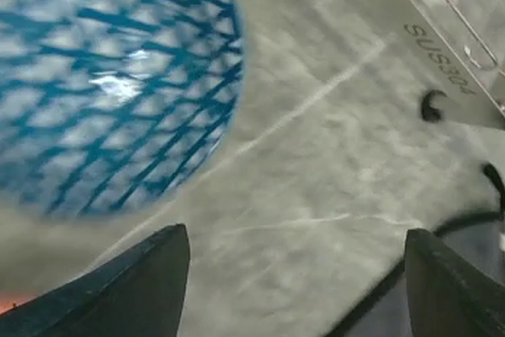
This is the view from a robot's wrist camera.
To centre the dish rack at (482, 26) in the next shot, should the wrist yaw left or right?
Right
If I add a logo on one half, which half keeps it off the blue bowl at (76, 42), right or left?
Right
